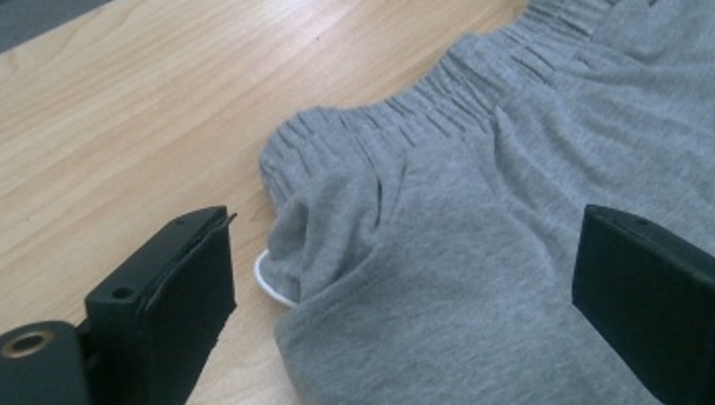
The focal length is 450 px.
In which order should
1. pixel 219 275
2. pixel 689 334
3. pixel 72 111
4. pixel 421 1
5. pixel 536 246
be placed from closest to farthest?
pixel 689 334 → pixel 219 275 → pixel 536 246 → pixel 72 111 → pixel 421 1

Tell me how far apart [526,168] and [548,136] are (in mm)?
21

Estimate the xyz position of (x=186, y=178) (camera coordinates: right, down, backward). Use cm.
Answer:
(-8.2, -1.1, -21.3)

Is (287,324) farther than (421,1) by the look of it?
No

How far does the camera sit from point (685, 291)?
2.68 inches

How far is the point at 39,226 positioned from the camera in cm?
20.0

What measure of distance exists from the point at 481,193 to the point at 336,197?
5.8cm

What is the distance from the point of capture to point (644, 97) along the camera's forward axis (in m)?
0.205

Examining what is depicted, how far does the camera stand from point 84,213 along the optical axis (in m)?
0.203

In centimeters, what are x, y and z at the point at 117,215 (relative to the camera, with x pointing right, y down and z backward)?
(-11.0, 0.6, -20.3)

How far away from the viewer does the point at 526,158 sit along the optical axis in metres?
0.189

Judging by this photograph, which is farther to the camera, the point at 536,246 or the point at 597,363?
the point at 536,246

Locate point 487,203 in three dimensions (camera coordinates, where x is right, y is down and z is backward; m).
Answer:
(0.050, 0.000, -0.172)

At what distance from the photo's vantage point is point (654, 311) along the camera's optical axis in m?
0.074

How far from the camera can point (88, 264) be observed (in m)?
0.191

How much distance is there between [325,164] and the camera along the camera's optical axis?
170 millimetres

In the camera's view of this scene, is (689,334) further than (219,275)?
No

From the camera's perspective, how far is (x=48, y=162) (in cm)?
21.8

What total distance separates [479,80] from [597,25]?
3.20 inches

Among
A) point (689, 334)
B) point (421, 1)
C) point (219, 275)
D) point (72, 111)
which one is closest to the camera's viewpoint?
point (689, 334)

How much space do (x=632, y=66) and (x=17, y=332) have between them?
24.9 centimetres

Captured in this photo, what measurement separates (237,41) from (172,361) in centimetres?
22.7

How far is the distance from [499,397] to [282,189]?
107 millimetres
